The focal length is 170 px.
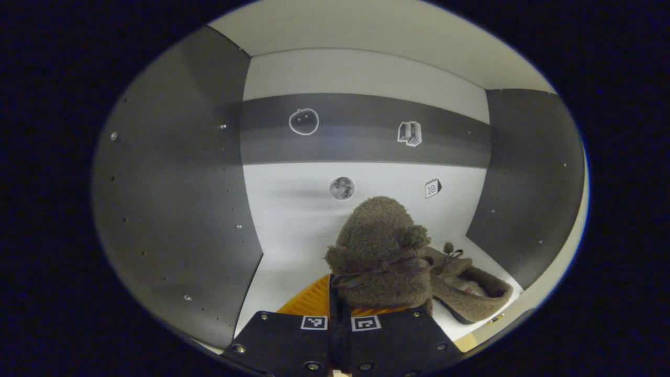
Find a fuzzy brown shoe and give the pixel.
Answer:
[379, 256]

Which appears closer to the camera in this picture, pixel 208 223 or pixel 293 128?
pixel 208 223

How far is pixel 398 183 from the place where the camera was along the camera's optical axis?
0.281 metres

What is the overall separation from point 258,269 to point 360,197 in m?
0.252

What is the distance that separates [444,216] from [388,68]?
363mm

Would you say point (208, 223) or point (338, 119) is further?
point (338, 119)

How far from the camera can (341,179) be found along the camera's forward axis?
0.889ft

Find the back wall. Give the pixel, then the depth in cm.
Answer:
[366,193], 28.3 cm

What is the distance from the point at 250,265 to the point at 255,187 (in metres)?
0.159

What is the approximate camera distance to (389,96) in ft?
0.735

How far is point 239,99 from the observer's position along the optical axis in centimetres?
19.4

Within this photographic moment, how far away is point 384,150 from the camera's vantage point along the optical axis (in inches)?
10.14

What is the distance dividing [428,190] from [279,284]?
344mm

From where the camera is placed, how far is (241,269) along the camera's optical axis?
0.673 feet

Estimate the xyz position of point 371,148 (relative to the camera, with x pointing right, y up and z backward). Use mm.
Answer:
(58, 75, -255)

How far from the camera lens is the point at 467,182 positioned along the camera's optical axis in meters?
0.293

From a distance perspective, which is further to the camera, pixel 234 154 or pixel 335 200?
pixel 335 200

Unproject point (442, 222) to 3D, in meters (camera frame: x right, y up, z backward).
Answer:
(0.250, -0.085, -0.325)

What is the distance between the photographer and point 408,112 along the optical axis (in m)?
0.236
